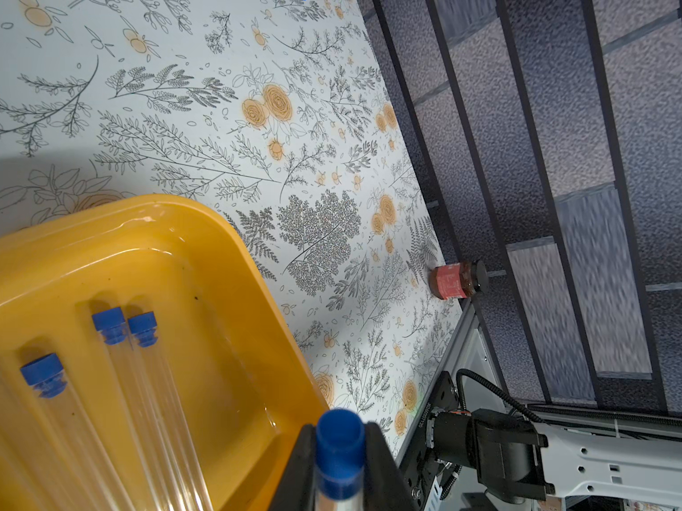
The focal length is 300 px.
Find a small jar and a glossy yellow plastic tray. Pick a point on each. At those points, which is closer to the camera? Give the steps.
Small jar: pixel (460, 279), depth: about 49.2 cm
Glossy yellow plastic tray: pixel (142, 253), depth: about 21.5 cm
Compare the depths: 21.5 < 49.2
Closer: glossy yellow plastic tray
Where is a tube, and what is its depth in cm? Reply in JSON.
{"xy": [44, 375], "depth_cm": 16.3}
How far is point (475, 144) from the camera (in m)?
0.545
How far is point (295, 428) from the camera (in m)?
0.266
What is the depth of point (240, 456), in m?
0.245
